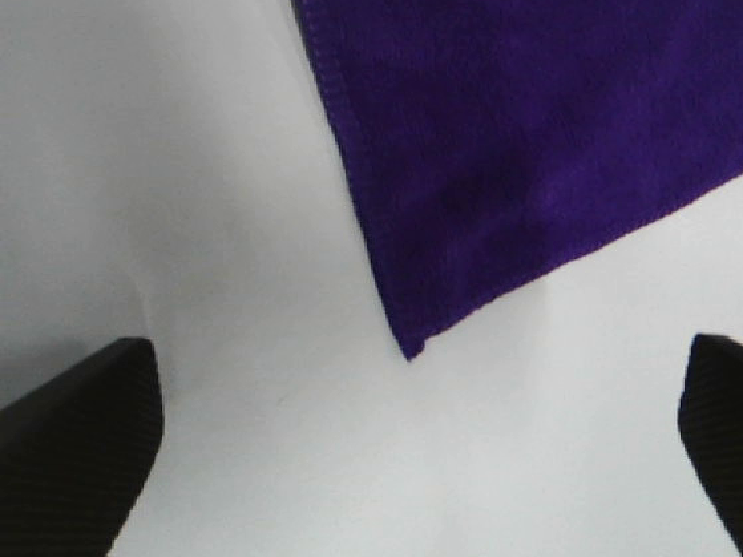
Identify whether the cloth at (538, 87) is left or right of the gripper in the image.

Right

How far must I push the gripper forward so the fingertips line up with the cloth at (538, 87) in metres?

0.065 m

